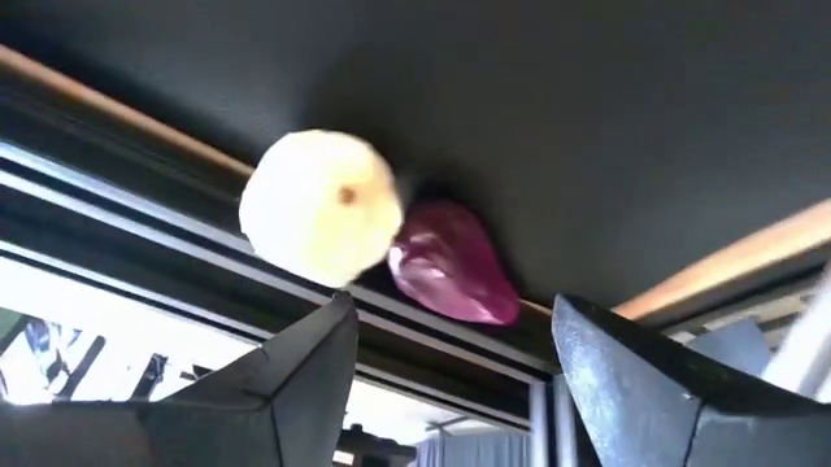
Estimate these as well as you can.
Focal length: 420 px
In which direction, leftward or rightward from the camera, would a sideways sweep of the garlic bulb at 320,205 bring it into contact with the eggplant at 453,265?
Rightward.
If I want a cropped picture showing the eggplant at 453,265 without the garlic bulb at 320,205, should I cut from the right or left side?
Left.
